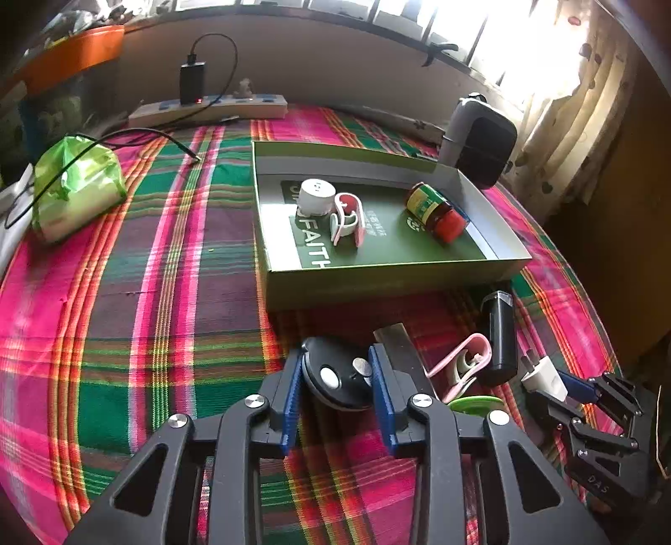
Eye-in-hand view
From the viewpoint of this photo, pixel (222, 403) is 10.4 centimeters away.
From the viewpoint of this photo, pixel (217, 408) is 10.2 centimeters away.
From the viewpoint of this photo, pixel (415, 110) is 50.3 centimeters away.
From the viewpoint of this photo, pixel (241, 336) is 12.7 centimeters away.
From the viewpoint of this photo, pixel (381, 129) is 41.1 centimeters away.
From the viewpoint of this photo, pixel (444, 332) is 16.1 centimeters away.
